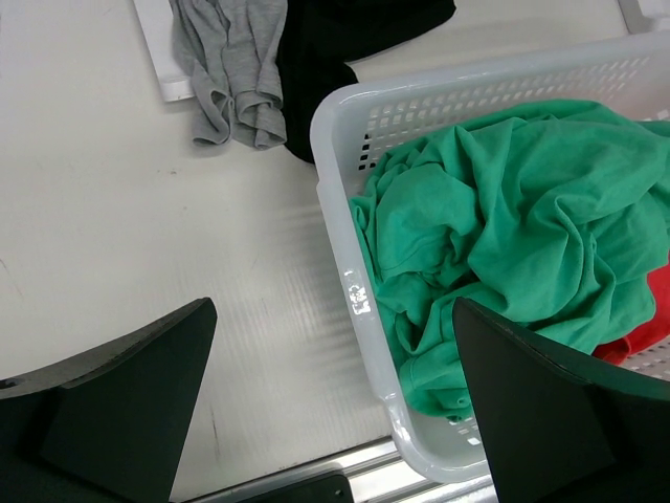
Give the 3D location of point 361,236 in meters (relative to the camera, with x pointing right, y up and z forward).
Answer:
(0.016, 0.015, 0.276)

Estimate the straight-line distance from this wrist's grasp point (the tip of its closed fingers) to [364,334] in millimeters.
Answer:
111

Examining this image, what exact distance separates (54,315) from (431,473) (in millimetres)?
305

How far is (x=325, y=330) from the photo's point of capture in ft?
1.156

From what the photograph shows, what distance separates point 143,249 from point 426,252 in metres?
0.231

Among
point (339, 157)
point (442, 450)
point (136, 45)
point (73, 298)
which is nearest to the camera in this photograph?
point (442, 450)

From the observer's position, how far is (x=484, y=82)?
0.983 ft

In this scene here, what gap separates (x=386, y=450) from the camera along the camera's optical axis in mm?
344

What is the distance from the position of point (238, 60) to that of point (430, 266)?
243mm

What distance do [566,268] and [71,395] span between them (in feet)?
0.863

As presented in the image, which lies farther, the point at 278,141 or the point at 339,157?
the point at 278,141

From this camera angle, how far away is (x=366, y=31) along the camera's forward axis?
1.230ft

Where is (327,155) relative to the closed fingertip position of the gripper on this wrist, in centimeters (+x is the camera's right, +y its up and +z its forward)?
(-0.5, 8.4, 11.9)

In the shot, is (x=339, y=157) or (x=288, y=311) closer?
(x=339, y=157)

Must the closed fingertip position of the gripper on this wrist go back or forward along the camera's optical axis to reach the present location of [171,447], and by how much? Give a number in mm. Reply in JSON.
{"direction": "back", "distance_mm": 37}

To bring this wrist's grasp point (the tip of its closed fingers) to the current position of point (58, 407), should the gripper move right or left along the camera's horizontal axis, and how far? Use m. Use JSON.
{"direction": "left", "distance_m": 0.044}

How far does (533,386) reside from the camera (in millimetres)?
90

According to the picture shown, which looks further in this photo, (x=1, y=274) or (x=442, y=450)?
(x=1, y=274)

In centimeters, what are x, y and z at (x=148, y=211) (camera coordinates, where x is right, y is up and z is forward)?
(-16.1, 4.0, 34.7)

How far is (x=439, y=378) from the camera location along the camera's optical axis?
0.277m

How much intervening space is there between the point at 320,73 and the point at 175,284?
22.4cm

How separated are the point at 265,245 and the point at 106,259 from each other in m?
0.131

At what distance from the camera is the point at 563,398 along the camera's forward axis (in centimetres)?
7.7

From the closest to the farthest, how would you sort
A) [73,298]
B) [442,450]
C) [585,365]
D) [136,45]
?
[585,365] < [442,450] < [73,298] < [136,45]

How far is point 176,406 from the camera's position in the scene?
0.115 metres

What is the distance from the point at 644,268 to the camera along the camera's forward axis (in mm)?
259

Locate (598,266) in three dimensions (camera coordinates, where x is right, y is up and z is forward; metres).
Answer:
(0.166, -0.006, 0.260)
